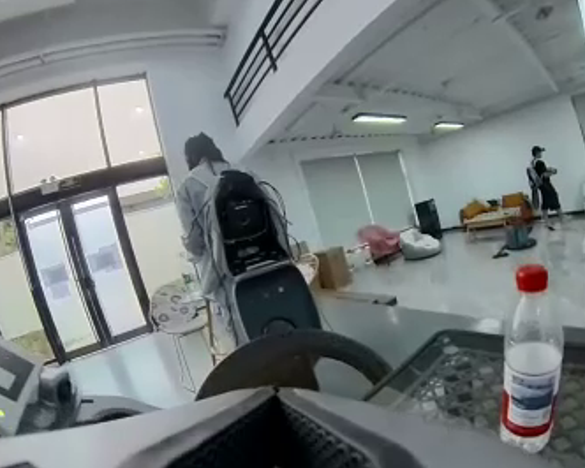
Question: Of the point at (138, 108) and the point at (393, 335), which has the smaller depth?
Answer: the point at (393, 335)

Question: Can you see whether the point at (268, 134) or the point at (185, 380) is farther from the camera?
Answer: the point at (268, 134)

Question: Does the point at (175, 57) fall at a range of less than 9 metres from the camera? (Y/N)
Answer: Y

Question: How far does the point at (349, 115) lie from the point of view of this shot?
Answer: 4.22 metres

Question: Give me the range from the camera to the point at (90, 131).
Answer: 3.49 metres

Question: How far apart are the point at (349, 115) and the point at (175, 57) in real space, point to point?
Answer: 3.20 metres

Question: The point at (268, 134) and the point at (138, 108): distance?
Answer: 2.31 metres

